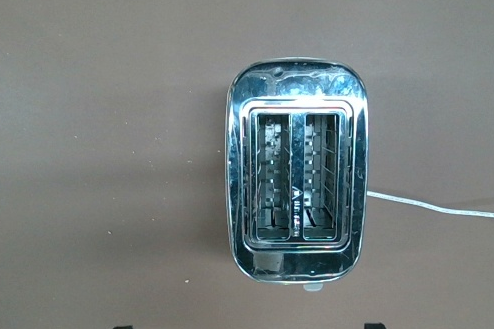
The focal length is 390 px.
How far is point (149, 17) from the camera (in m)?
0.551
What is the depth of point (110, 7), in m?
0.547
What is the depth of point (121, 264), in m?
0.620
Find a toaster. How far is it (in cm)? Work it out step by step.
Position in the image: (296, 184)
Edge pixels: (296, 58), (296, 282)
Apparent span = 282 − 58 = 224 px
Actual span ≈ 24.4 cm
Depth = focal length × actual span / apparent span = 390 × 24.4 / 224 = 42.5 cm
